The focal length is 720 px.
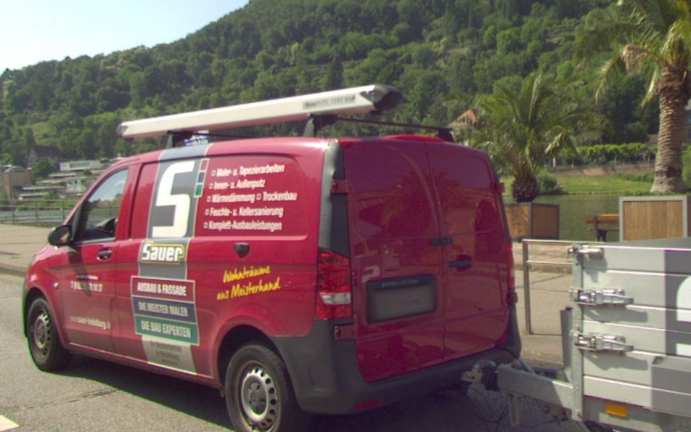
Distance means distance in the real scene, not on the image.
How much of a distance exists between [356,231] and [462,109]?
51.2 ft

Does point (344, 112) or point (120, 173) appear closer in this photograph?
point (344, 112)

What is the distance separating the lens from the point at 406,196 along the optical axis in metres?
3.87

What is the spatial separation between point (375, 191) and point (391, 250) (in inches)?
12.2

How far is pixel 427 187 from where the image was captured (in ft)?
13.1

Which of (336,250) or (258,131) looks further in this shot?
(258,131)

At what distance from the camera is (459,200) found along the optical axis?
13.5ft

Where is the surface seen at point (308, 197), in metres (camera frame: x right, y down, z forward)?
(-0.20, -0.10, 4.06)

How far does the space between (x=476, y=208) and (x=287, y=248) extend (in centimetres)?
113

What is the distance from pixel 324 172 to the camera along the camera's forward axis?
13.1 feet

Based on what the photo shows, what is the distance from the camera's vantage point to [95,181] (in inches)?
229

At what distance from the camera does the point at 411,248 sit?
12.4 ft

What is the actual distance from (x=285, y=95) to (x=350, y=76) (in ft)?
2.31

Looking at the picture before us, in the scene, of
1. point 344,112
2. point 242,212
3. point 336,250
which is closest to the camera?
point 336,250

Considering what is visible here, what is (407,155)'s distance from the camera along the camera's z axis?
154 inches

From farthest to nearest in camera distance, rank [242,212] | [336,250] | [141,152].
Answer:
[141,152] > [242,212] > [336,250]

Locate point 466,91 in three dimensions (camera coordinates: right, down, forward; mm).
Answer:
(3167, -3148, 18616)

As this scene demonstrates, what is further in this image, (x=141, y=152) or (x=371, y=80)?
(x=141, y=152)

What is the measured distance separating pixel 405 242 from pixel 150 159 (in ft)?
8.17

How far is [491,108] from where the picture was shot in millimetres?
17894

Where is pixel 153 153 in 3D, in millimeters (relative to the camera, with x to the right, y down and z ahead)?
(-1411, -452, 5448)

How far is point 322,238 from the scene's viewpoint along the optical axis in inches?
153

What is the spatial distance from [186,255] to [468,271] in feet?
6.04
